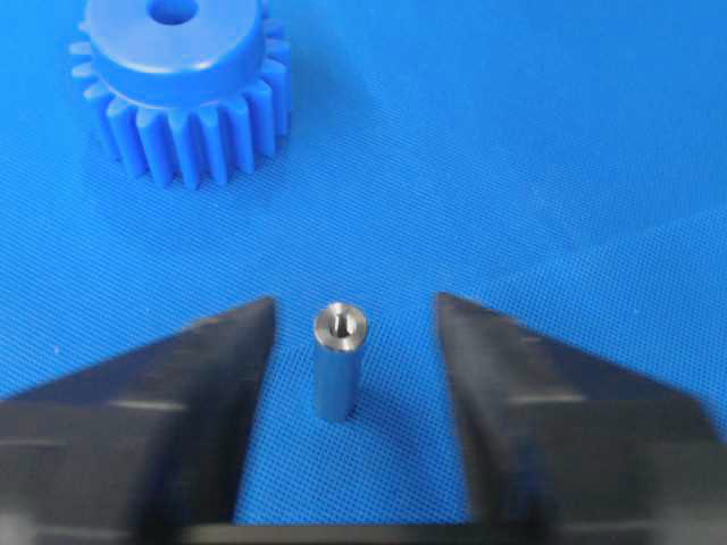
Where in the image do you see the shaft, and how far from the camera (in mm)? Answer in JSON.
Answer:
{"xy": [337, 361], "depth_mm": 151}

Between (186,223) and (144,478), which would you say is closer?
(144,478)

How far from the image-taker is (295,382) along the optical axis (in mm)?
200

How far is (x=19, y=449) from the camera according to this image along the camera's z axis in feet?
0.272

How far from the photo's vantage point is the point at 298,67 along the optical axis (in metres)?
0.258

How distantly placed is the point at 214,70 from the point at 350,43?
0.079m

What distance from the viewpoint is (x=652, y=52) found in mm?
272

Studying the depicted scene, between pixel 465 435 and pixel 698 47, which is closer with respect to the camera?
pixel 465 435

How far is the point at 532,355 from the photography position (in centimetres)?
11.1

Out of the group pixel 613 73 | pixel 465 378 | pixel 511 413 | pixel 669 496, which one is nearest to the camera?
pixel 669 496

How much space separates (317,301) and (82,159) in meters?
0.090

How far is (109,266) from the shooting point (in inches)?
8.45

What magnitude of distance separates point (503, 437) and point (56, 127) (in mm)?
190

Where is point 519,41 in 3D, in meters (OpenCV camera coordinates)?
(0.059, -0.089, 0.271)

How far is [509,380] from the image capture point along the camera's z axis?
0.105 meters

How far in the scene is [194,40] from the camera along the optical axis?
0.202 meters

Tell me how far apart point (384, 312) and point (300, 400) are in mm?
36

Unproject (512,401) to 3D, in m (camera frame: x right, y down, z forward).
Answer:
(0.022, 0.017, 0.103)
